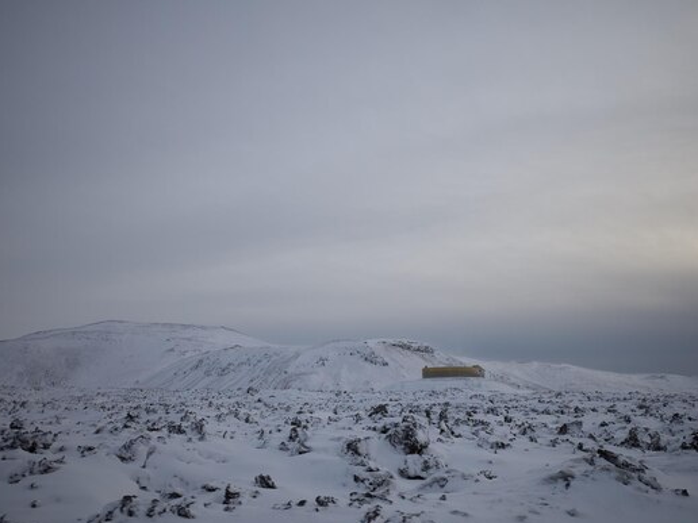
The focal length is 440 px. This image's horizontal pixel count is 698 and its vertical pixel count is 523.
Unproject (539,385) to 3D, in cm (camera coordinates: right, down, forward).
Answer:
(2423, 1597, 5466)

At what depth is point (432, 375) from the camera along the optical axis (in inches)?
1845

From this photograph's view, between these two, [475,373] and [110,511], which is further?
[475,373]

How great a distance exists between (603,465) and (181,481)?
267 inches

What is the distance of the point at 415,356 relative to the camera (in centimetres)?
6242

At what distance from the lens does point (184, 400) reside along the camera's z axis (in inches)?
998

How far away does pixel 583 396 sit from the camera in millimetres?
27509

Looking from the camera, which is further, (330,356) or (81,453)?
(330,356)

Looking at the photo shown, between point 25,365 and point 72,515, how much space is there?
279 ft

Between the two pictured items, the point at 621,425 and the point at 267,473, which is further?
the point at 621,425

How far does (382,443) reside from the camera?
30.8 ft

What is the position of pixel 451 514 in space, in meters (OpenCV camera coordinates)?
(1.23, 3.04, 5.19)

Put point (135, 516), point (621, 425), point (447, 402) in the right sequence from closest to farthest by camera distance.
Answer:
point (135, 516) < point (621, 425) < point (447, 402)

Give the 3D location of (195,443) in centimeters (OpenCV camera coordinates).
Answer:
(-341, 410, 994)

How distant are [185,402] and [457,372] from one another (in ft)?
99.6

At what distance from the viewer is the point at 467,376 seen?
45552mm

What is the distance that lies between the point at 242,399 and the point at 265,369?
32.8m

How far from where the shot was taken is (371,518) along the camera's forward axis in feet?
16.3

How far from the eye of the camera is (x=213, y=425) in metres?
13.1

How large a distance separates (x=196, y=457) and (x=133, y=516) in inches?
156

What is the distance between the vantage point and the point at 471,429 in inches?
485

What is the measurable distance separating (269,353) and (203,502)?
59021mm

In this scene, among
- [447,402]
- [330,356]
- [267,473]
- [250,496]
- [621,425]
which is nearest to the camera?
[250,496]
